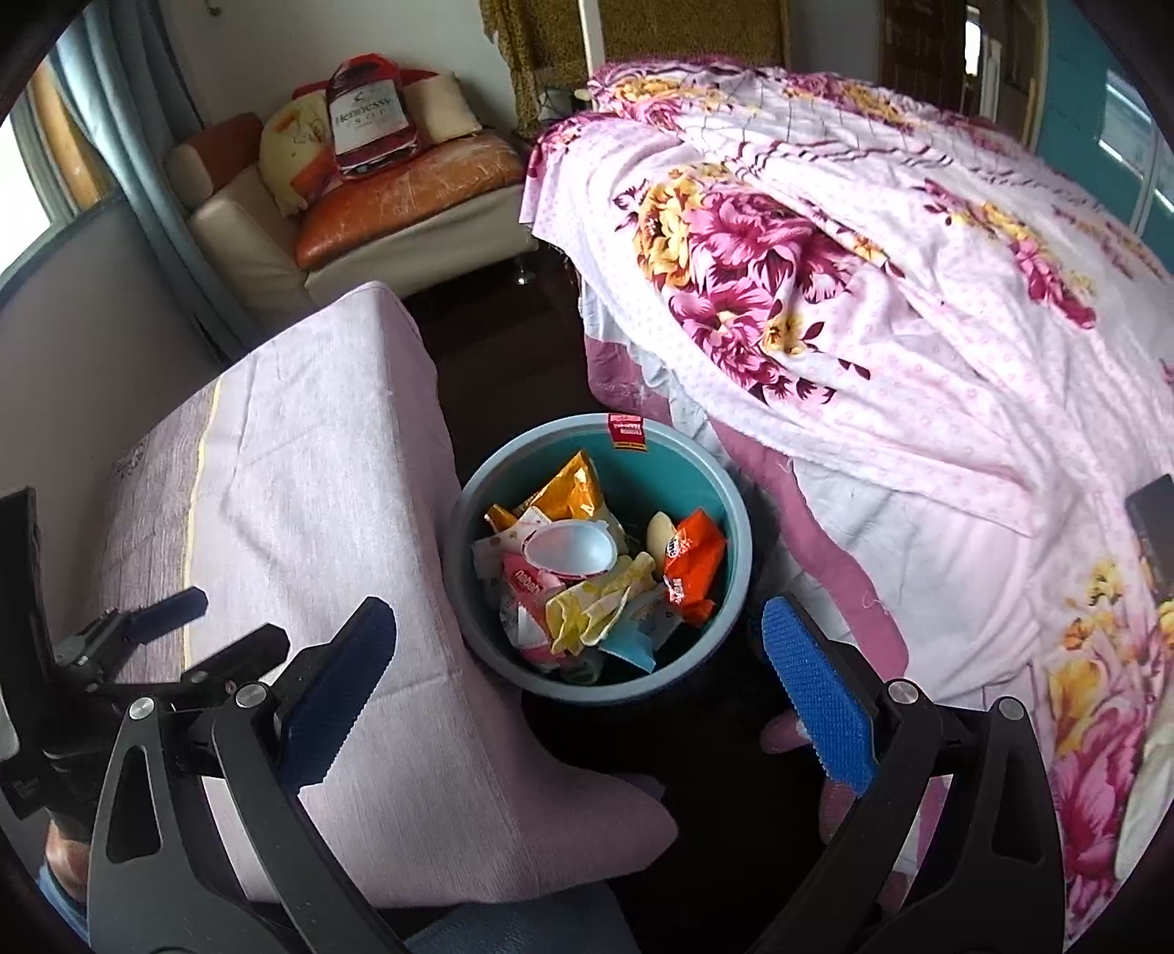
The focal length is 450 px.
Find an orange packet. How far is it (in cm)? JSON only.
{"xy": [695, 555], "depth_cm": 33.6}
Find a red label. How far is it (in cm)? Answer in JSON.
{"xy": [625, 428], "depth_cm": 38.5}
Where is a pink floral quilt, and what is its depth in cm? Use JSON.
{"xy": [870, 286], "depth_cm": 25.1}
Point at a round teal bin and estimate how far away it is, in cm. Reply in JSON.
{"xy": [674, 478], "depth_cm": 39.8}
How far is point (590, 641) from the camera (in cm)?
28.1
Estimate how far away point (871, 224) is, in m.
0.276
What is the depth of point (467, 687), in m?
0.237
